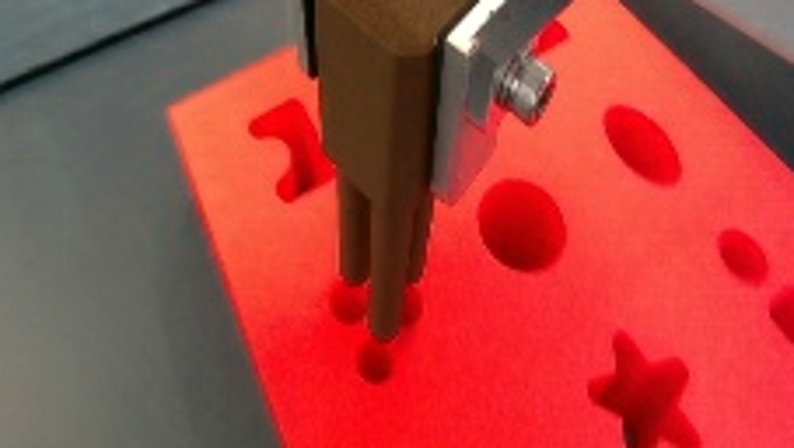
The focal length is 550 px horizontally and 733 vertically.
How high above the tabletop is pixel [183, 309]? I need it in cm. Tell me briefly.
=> It's 0.0 cm up.
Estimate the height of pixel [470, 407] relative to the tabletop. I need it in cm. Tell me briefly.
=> It's 4.9 cm up.
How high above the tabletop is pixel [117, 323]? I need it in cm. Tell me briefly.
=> Its height is 0.0 cm.
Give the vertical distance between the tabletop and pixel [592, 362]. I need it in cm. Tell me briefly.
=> It's 4.9 cm up.
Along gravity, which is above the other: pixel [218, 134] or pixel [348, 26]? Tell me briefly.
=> It's pixel [348, 26].
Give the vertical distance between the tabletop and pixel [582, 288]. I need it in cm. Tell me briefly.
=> It's 4.9 cm up.
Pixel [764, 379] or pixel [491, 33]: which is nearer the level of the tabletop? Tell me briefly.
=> Pixel [764, 379] is lower.
